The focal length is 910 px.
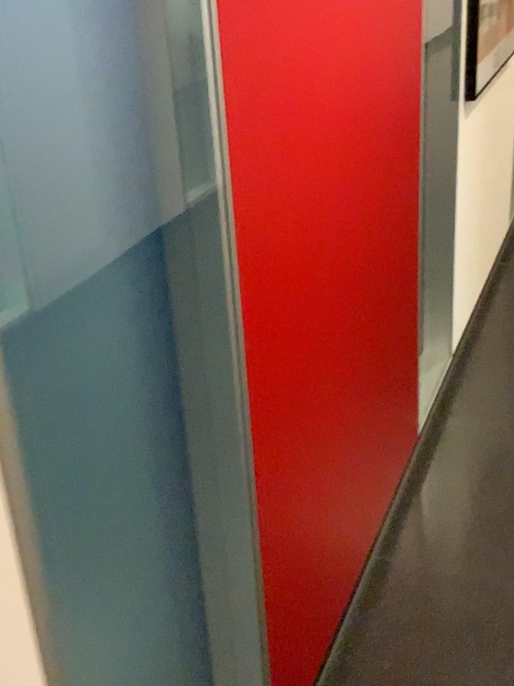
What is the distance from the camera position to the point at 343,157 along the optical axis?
5.11 ft

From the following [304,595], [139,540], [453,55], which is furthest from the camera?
[453,55]

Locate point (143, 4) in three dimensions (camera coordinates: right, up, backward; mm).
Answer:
(-130, 387, -1029)

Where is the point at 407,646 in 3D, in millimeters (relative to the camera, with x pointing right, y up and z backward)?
(301, -608, -1836)

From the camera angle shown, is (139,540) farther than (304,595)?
No

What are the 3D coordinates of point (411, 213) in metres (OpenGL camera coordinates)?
(0.36, 0.30, -2.12)

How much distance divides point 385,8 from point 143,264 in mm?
886

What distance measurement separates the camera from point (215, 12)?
1015 mm

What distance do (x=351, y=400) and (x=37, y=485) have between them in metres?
0.92

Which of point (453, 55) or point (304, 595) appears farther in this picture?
point (453, 55)

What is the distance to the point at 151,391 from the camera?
1198 mm

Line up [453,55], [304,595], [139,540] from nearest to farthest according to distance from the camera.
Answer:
[139,540] < [304,595] < [453,55]

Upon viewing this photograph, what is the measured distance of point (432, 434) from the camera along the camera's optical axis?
254 centimetres

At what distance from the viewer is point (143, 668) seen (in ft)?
4.13

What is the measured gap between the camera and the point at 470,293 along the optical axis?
313 centimetres

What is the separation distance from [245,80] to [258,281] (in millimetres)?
265

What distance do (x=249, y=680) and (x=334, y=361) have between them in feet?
1.80

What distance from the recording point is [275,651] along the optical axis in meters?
1.47

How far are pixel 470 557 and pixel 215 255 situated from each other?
125cm

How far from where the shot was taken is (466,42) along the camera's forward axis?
2503mm

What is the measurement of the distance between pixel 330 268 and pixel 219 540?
1.66 ft

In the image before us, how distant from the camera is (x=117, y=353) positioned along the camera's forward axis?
112 cm
